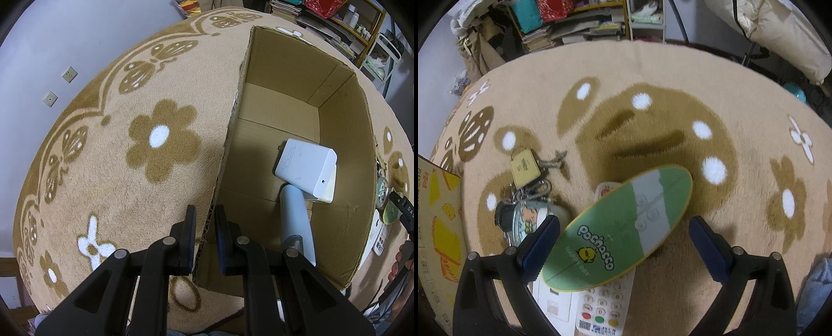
- Compare the depth of the white remote at [603, 304] and the brass padlock at [523, 168]; which is closer to the camera? Return JSON.
- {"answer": "white remote"}
- What's the z-distance of the spot at pixel [709, 199] from the camera (centimeters)? Return JSON.
- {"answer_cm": 12.7}
- Estimate how far the brass padlock at [523, 168] lies from the white remote at [603, 304] in the physical scene. Use centimeters. Return JSON.
- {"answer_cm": 14.9}
- the spot at pixel [669, 215] vs the spot at pixel [601, 101], which is further away
Return JSON.
- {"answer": "spot at pixel [601, 101]"}
- need distance the spot at pixel [650, 92] to the spot at pixel [606, 107]
Use centimeters. Return JSON.
- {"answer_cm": 5.6}
